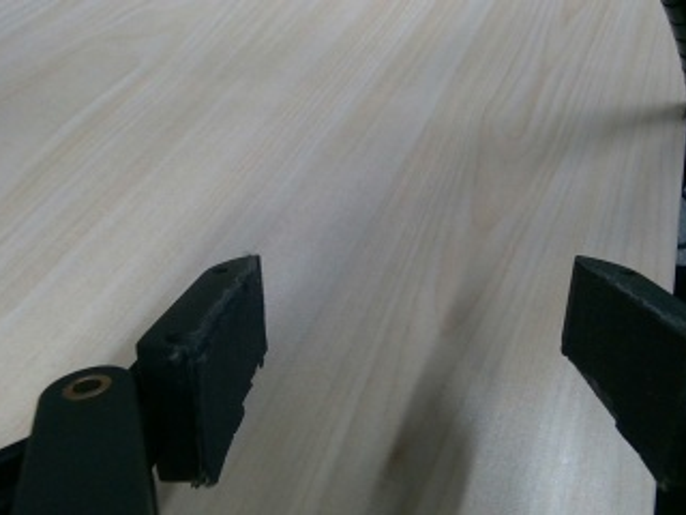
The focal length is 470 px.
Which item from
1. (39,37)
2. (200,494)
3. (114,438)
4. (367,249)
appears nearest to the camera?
(114,438)

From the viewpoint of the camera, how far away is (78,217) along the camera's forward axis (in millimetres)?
164

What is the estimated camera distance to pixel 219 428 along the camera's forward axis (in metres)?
0.08

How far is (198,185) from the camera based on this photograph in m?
0.17

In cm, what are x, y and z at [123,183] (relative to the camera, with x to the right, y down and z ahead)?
(-7.8, -2.7, 17.2)

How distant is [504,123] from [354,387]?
0.424 ft

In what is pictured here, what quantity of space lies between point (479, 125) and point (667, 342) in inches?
5.64

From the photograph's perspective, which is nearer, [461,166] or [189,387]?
[189,387]

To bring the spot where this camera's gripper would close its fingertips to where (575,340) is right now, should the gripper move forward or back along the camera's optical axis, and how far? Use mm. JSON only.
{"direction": "back", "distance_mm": 20}

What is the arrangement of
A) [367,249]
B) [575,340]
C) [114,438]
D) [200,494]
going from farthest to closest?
[367,249] > [200,494] > [575,340] > [114,438]

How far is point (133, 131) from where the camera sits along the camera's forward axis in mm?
186

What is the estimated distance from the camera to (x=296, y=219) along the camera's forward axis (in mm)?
166

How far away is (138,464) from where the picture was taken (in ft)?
0.17

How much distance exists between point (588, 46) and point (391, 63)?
10.3 centimetres

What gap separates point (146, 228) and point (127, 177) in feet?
0.08

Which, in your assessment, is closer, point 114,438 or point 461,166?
point 114,438

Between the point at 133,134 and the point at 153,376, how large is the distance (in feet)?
0.47

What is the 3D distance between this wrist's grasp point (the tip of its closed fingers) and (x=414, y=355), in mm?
36

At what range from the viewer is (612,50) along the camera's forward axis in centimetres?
22.4

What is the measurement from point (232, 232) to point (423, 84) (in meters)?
0.11

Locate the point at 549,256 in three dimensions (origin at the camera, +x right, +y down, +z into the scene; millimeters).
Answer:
(73, 0, 159)

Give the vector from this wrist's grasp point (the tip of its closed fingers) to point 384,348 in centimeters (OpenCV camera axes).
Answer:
(-0.5, 2.0, 2.9)

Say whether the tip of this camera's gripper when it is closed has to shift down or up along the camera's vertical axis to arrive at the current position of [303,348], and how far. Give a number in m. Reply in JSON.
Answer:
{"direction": "down", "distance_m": 0.020}

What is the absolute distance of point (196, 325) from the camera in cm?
7.3

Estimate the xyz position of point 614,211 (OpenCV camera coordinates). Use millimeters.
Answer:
(104, -18, 170)

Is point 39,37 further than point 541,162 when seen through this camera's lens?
Yes

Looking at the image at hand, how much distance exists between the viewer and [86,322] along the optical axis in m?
0.14
